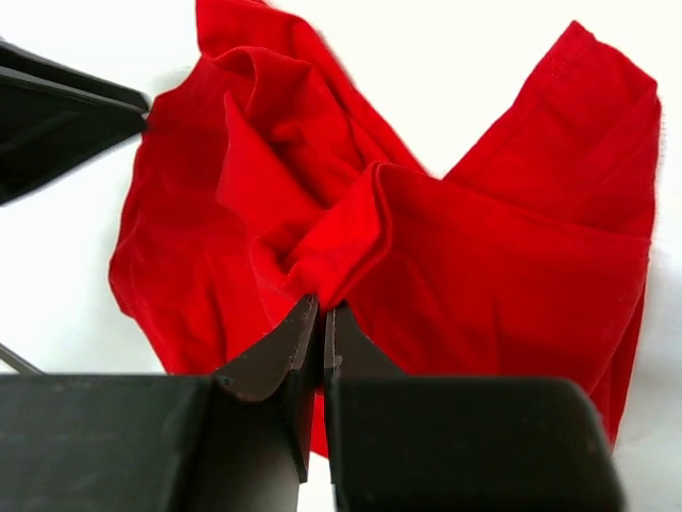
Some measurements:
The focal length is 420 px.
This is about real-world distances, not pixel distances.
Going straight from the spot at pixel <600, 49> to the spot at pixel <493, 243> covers 4 inches.
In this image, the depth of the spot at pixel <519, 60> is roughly 8 inches.
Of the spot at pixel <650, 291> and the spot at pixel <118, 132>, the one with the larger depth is the spot at pixel <118, 132>.
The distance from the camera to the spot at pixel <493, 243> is 9 inches.
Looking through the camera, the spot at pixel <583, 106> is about 8 inches away.
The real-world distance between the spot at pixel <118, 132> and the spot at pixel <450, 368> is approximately 10 inches.
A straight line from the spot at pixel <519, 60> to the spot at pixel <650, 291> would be 5 inches long.
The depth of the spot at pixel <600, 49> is 8 inches.
